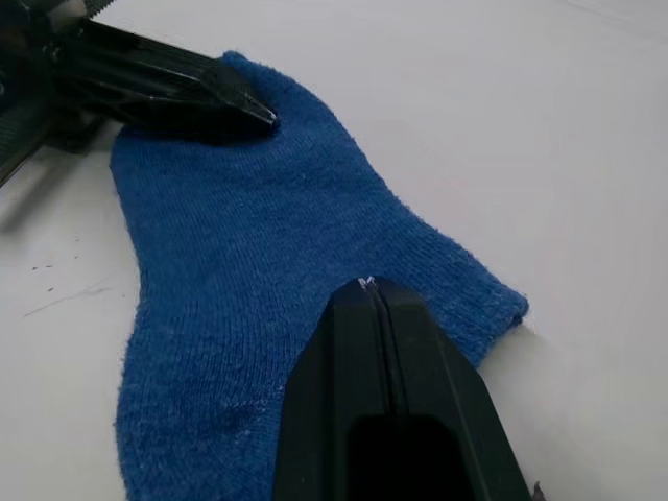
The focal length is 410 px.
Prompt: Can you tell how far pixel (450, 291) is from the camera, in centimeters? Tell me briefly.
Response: Pixel (450, 291) appears at a camera distance of 10.2 centimeters.

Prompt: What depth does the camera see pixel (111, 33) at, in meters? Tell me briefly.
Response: In camera coordinates, pixel (111, 33) has a depth of 0.139 meters.

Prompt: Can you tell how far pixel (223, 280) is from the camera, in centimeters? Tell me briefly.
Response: The distance between the lens and pixel (223, 280) is 10.7 centimeters.

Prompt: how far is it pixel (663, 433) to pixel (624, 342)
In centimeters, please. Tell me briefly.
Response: Pixel (663, 433) and pixel (624, 342) are 2.0 centimeters apart.

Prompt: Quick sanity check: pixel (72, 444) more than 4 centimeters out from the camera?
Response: yes

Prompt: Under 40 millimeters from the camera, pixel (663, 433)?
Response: no

